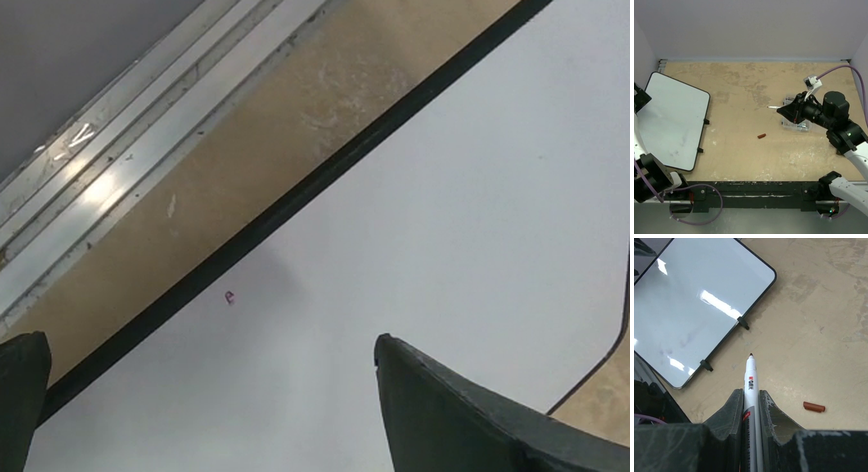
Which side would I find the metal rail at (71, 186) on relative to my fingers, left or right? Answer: It's left for the metal rail at (71, 186).
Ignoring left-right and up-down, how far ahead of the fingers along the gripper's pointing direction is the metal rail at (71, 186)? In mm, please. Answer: About 181mm.
